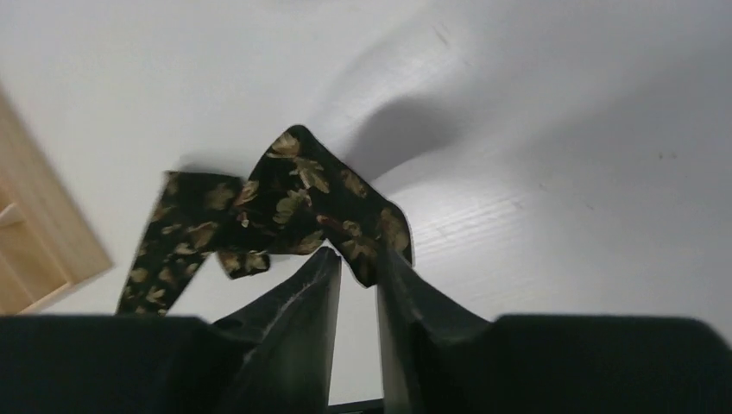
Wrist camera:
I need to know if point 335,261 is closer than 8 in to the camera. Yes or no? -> Yes.
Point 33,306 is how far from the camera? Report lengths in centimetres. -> 48.5 cm.
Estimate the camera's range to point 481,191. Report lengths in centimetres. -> 25.6 cm.
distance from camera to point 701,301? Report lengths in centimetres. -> 22.6 cm.
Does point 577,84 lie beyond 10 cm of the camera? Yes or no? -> Yes.
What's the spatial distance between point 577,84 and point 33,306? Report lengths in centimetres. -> 65.3 cm.
